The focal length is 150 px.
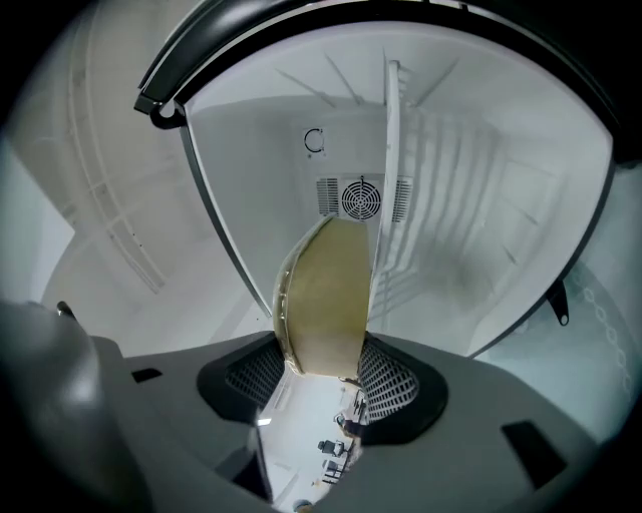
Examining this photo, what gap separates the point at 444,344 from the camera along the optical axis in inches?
8.27

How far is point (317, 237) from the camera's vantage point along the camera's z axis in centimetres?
9.0

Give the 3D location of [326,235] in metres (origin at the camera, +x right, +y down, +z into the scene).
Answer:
(0.003, -0.013, 0.091)

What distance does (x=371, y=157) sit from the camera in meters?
0.24

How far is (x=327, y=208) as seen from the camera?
0.33m

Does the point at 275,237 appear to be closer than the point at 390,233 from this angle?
Yes

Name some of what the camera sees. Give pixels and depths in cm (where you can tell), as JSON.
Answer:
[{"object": "wire shelf", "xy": [388, 150]}, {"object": "container", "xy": [326, 301], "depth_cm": 7.2}]

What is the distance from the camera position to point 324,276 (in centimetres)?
7.7

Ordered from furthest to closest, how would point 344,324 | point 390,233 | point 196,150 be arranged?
point 390,233 → point 196,150 → point 344,324

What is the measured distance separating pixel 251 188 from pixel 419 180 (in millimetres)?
286

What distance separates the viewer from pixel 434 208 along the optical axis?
0.822 feet

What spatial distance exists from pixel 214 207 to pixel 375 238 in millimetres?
317

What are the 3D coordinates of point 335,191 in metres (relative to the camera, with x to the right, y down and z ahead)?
(0.029, -0.135, 0.301)

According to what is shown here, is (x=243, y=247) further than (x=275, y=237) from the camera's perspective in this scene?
No

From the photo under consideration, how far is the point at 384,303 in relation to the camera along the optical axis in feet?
0.98

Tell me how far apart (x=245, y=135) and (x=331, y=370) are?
0.27 metres

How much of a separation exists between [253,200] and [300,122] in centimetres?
18.1

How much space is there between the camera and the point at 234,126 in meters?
0.14
